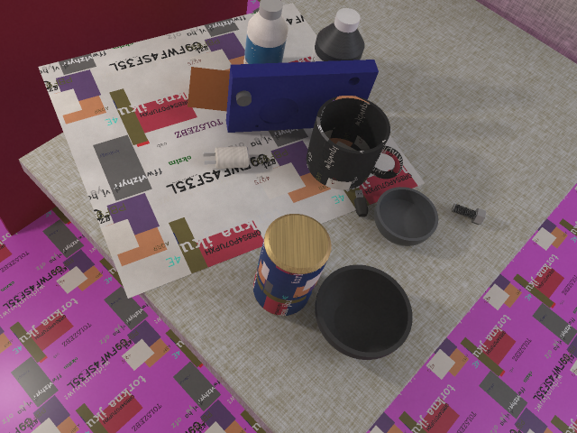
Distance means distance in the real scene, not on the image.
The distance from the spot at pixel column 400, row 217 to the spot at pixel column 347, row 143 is 130 millimeters.
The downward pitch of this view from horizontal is 58 deg.
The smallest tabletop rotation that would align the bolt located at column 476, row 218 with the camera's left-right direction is 19 deg.
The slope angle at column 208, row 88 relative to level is 35 deg.
